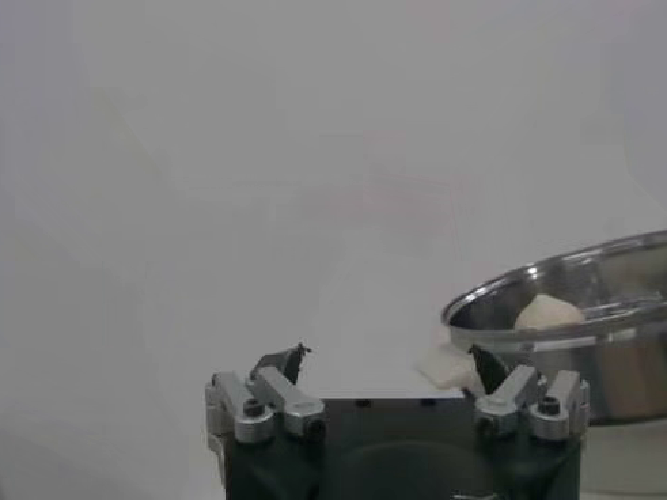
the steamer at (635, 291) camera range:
19 in.
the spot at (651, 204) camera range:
29 in.
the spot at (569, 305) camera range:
18 in.
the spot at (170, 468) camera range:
27 in.
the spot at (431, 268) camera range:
28 in.
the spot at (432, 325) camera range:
28 in.
